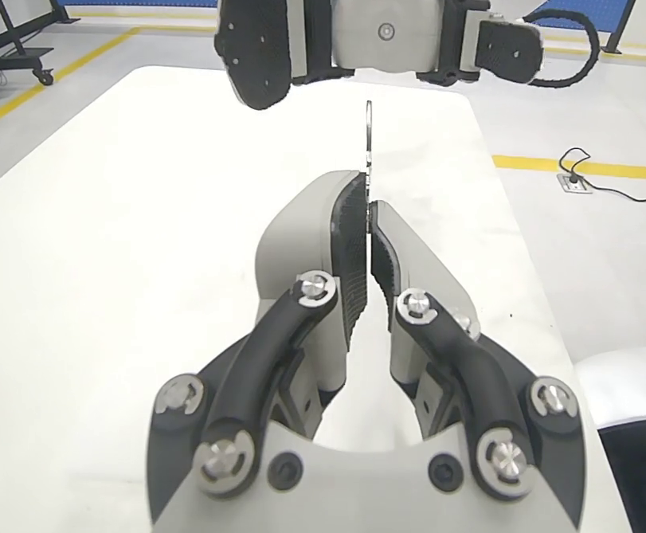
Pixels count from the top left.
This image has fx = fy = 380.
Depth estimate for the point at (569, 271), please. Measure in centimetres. Somewhere near 119.6 cm.
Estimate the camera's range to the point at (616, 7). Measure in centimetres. About 234.4 cm.
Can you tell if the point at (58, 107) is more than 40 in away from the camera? Yes
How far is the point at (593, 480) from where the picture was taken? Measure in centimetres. Somewhere near 24.5 cm.
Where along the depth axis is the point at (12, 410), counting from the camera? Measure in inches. The depth is 11.1 in.
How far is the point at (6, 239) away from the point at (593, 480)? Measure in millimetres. It's about 529 mm.
